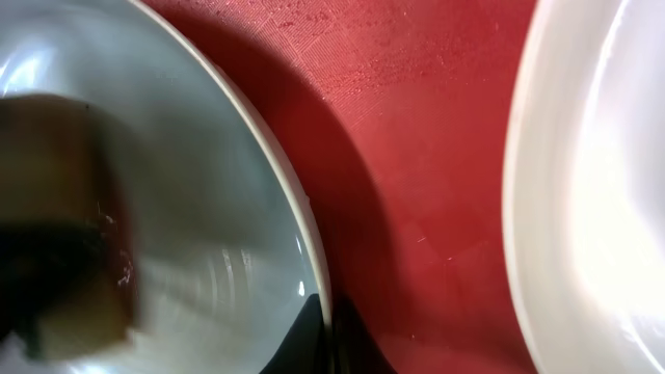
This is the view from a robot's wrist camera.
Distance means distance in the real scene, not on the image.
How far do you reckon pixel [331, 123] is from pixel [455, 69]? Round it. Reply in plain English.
The straight-line distance between pixel [331, 123] and pixel [455, 69] is 3 cm.
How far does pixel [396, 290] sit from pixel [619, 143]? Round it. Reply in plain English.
The distance of pixel [619, 143] from pixel [396, 290] is about 6 cm.
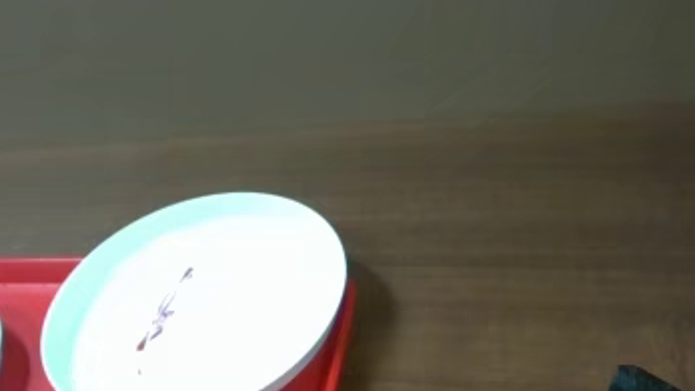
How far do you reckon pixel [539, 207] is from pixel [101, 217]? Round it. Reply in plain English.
The straight-line distance between pixel [539, 207] and pixel [101, 217] is 35 cm.
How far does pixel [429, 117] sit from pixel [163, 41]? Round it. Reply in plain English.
The distance of pixel [163, 41] from pixel [429, 117] is about 27 cm.
